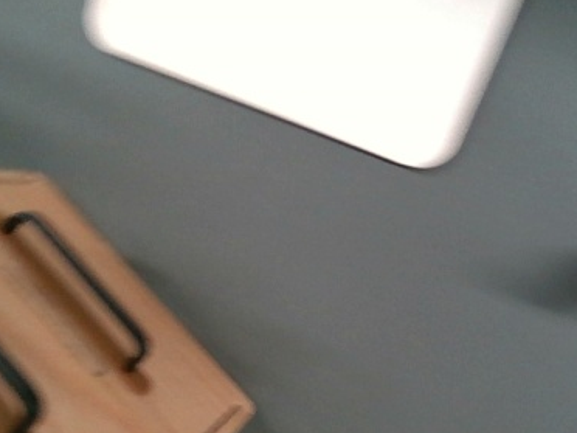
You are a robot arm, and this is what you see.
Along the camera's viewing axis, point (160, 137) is 607 millimeters out.
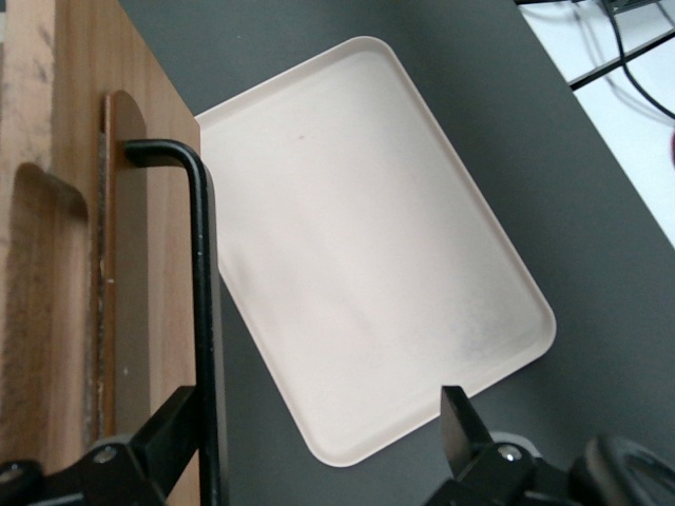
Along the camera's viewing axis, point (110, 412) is 130 millimeters out.
